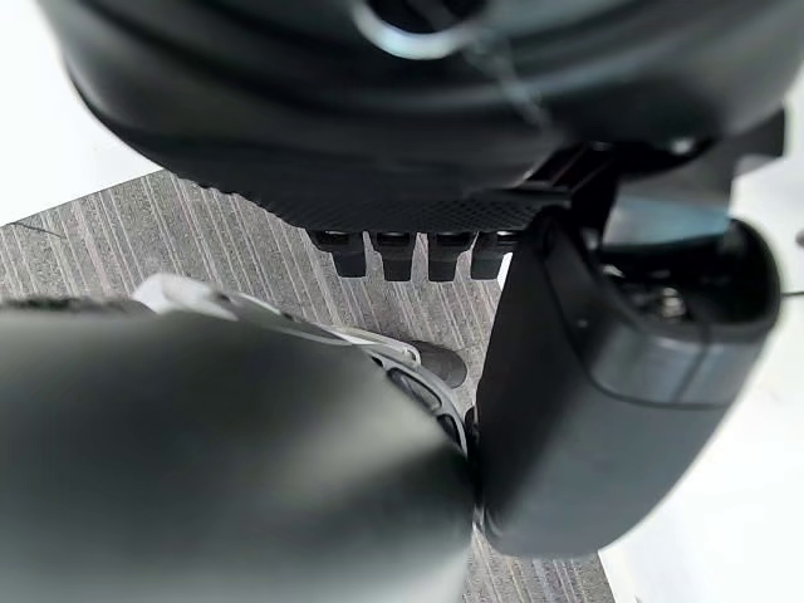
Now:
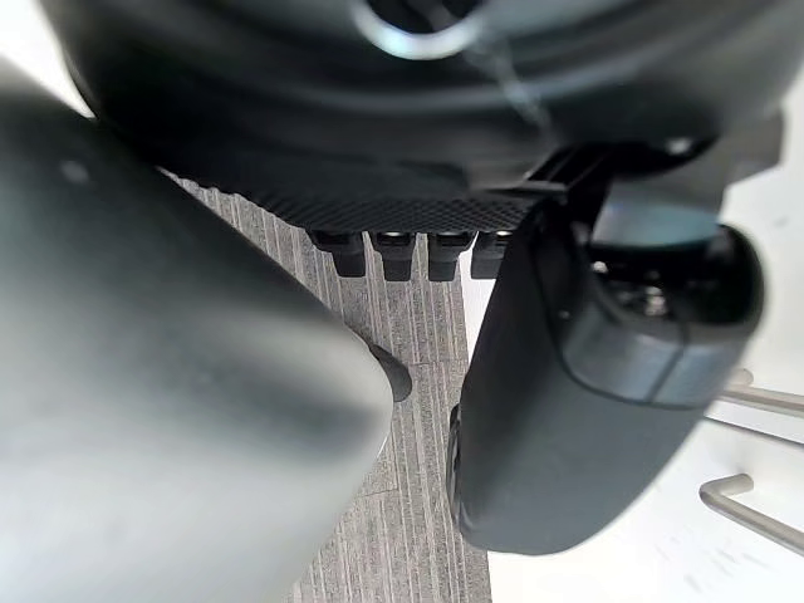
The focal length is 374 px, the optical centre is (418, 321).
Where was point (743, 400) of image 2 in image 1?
out of view
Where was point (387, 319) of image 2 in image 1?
[420, 310]
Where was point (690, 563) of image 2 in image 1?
out of view
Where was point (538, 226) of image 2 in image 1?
on the gripper
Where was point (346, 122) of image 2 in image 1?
on the gripper
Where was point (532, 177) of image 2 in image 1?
on the gripper
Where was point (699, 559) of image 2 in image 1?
out of view
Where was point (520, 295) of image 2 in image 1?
on the gripper
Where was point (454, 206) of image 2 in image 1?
on the gripper
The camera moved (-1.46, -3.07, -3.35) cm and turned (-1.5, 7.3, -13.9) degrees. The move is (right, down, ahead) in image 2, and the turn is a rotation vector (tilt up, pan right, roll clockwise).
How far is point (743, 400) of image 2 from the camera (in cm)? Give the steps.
Same point in image 1: out of view, so can't triangulate
Depth ≈ 20.3 cm
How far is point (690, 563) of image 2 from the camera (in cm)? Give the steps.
Same point in image 1: out of view, so can't triangulate
Depth ≈ 27.2 cm
